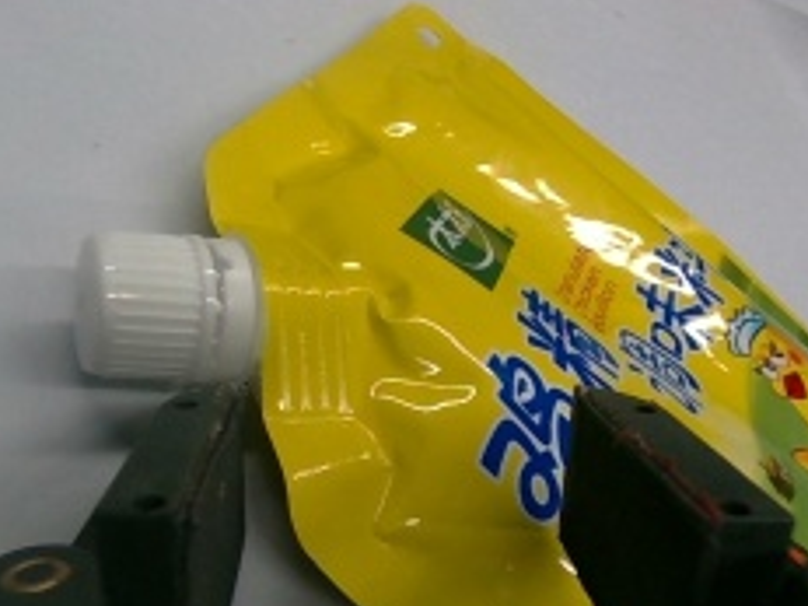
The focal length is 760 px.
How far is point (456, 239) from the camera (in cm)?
13.9
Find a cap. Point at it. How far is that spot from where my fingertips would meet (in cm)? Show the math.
Where the fingertips would meet: pixel (401, 446), depth ≈ 11.2 cm
Cap: pixel (169, 288), depth ≈ 9.9 cm
Forward = object depth − fingertip depth = 9.9 − 11.2 = -1.3 cm
Right of the fingertips ≈ -3.2 cm
Down from the fingertips ≈ -2.1 cm
Distance = √(forward² + right² + down²) = √((-1.3)² + (-3.2)² + (-2.1)²) = 4.0 cm
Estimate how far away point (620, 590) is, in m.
0.08
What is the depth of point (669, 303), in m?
0.16
